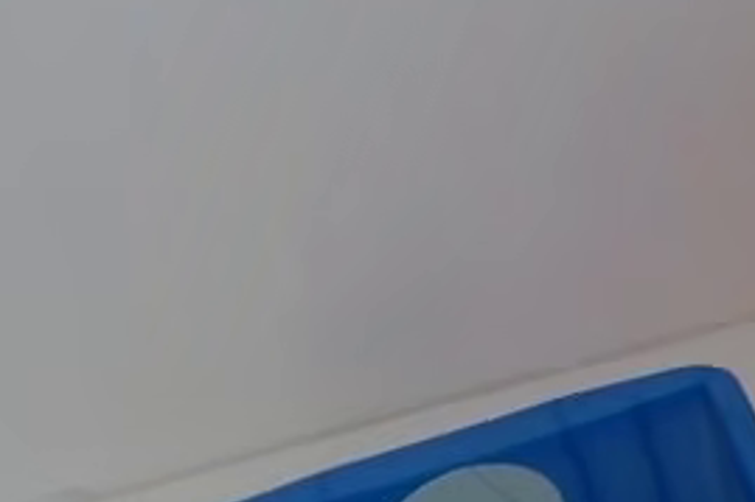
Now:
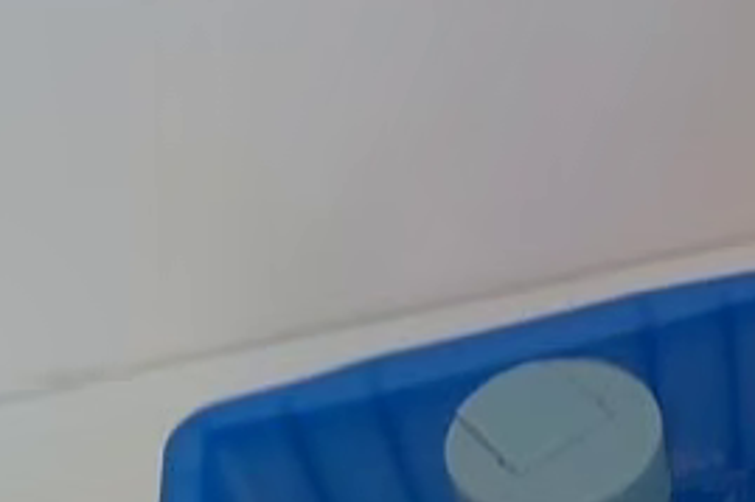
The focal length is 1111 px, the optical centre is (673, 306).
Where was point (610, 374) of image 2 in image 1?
[526, 476]
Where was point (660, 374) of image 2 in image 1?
[589, 470]
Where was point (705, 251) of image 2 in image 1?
[655, 345]
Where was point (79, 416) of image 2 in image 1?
out of view
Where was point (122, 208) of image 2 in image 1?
[114, 345]
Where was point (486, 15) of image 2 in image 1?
[429, 152]
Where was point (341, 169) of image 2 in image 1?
[309, 297]
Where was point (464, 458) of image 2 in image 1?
out of view
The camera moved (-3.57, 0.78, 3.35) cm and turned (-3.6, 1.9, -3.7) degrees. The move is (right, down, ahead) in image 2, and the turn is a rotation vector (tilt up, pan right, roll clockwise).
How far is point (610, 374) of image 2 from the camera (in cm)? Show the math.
Same point in image 1: (526, 476)
Lens distortion: small
Corrected for the turn = (526, 476) rotated by (3.6, -1.9, 3.7) degrees = (481, 395)
Parallax in x = 481 - 610 = -129 px
Pixels from centre = 481 - 673 = -192 px
Depth = (focal length * move right - pixels from centre * move ahead) / parallax = (1111 * (-3.57) - (-192) * 3.35) / (-129) = (-3966.27 - (-643.2)) / (-129) = -3323.07 / (-129) = 25.8 cm
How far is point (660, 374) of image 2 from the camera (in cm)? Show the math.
Same point in image 1: (589, 470)
Lens distortion: small
Corrected for the turn = (589, 470) rotated by (3.6, -1.9, 3.7) degrees = (544, 393)
Parallax in x = 544 - 660 = -116 px
Pixels from centre = 544 - 673 = -129 px
Depth = (focal length * move right - pixels from centre * move ahead) / parallax = (1111 * (-3.57) - (-129) * 3.35) / (-116) = (-3966.27 - (-432.15)) / (-116) = -3534.12 / (-116) = 30.5 cm
